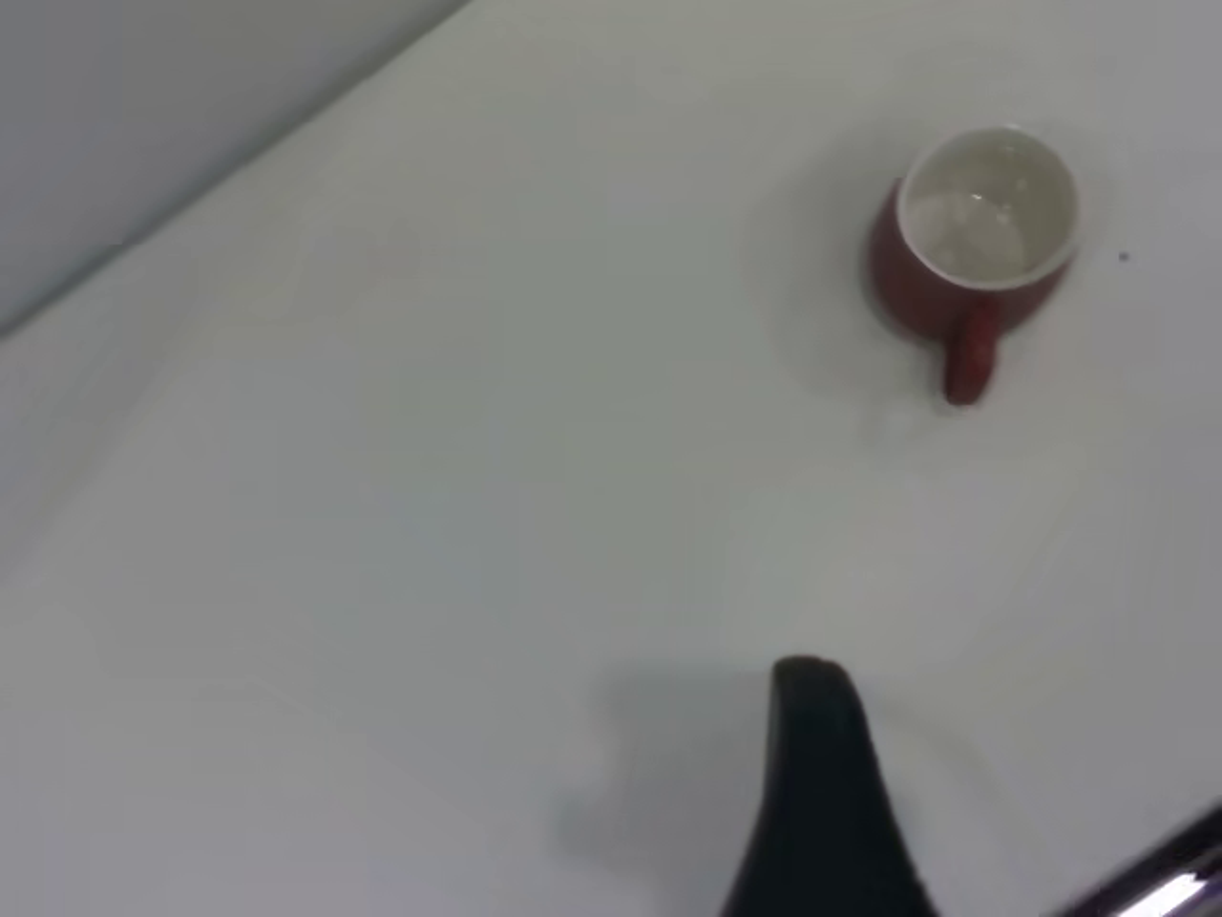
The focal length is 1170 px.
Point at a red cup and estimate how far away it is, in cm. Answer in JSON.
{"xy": [974, 239], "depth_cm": 60.8}
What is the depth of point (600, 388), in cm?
63.5
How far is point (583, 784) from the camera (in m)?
0.602
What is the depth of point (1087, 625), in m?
0.587
